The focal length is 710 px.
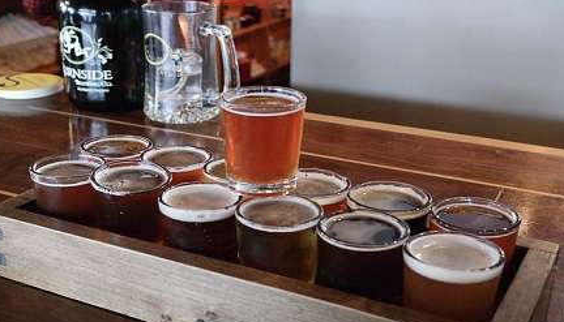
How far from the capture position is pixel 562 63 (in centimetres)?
254

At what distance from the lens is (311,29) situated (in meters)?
2.96

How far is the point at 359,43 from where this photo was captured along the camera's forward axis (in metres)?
2.88

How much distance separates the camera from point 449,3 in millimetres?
2638

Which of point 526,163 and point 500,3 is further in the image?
point 500,3

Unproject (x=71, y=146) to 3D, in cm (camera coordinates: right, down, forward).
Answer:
(-37, -3, 124)

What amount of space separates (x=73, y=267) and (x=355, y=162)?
1.79 feet

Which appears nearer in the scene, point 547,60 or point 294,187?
point 294,187

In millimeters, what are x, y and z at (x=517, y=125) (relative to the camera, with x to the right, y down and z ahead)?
(869, -131, 2675)

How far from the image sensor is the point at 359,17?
2843mm

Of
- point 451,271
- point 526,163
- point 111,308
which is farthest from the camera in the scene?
point 526,163

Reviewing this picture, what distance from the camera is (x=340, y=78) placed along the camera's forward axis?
297 centimetres

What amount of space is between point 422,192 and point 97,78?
2.44 ft

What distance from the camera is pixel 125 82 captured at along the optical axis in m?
1.36

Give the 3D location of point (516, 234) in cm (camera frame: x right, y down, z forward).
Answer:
(23, 7, 73)

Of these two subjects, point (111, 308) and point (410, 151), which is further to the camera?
point (410, 151)

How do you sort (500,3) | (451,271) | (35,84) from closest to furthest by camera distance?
(451,271), (35,84), (500,3)

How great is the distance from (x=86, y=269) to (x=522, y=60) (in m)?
2.18

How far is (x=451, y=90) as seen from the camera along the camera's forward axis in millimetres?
2768

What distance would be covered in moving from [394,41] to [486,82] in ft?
1.26

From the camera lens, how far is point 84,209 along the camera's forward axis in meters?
0.84

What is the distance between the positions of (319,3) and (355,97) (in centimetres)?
41

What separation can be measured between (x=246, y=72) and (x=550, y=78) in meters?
2.15
